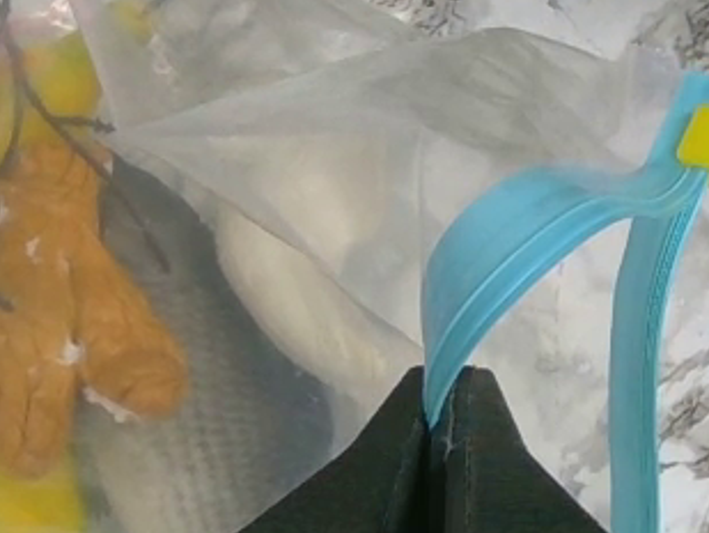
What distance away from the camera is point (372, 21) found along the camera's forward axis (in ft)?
1.187

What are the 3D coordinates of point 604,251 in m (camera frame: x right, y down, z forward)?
(0.105, -0.006, 0.407)

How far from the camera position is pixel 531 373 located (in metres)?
0.391

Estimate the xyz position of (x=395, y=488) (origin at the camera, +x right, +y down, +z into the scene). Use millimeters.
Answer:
(4, 21, 96)

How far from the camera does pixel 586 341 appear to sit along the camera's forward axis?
40.1 centimetres

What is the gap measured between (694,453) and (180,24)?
276 mm

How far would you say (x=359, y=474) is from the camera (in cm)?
10.0

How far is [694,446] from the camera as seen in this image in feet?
1.387

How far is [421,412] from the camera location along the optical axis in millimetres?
122

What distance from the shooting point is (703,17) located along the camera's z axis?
43.3 cm

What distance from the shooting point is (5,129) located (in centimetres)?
29.7

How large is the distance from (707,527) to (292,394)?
0.755 ft

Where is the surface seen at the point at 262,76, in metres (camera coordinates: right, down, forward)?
(-0.029, -0.063, 0.336)

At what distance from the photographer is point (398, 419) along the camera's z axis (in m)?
0.119
